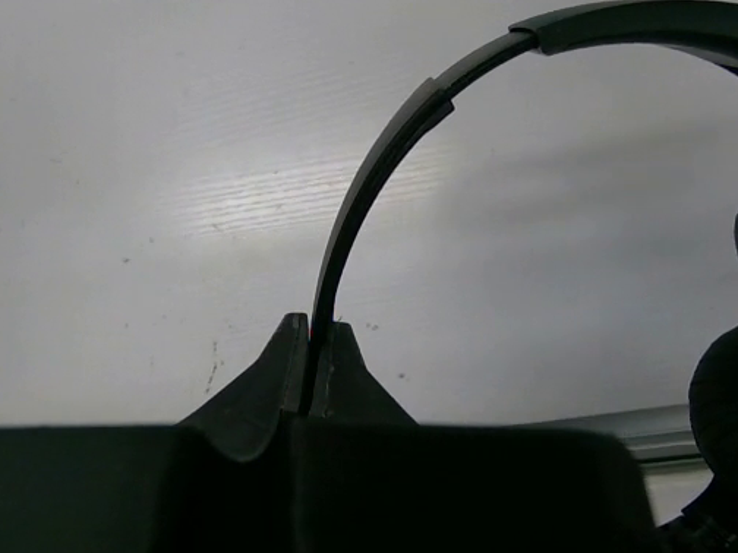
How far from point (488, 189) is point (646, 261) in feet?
0.359

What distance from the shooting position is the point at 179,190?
0.406m

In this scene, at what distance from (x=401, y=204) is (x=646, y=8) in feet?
0.949

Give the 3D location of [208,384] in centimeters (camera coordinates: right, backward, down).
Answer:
(-11.9, -42.3, 8.0)

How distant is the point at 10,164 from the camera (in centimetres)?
42.0

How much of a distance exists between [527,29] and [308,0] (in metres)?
0.317

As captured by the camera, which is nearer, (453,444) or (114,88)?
(453,444)

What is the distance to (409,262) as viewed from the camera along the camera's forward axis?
39.2 cm

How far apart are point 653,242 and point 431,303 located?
5.74 inches

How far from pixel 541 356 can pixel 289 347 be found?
304 mm

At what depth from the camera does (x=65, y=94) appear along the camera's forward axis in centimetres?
40.7

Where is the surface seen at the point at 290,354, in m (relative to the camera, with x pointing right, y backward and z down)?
(-0.015, -0.113, 0.015)

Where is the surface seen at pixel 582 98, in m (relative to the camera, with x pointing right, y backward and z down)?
(0.134, -0.364, -0.112)

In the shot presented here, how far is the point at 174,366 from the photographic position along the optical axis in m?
0.424

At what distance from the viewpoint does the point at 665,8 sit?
100 millimetres

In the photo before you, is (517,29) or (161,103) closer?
(517,29)

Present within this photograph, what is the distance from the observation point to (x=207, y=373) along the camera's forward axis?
0.422m

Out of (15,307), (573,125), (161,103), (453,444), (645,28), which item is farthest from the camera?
(15,307)

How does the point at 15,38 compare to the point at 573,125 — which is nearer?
the point at 573,125

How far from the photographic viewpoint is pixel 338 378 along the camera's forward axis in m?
0.100

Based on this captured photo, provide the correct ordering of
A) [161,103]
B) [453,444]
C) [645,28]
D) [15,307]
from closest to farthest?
1. [453,444]
2. [645,28]
3. [161,103]
4. [15,307]

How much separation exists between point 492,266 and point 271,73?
7.81 inches

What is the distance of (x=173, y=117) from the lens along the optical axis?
400mm
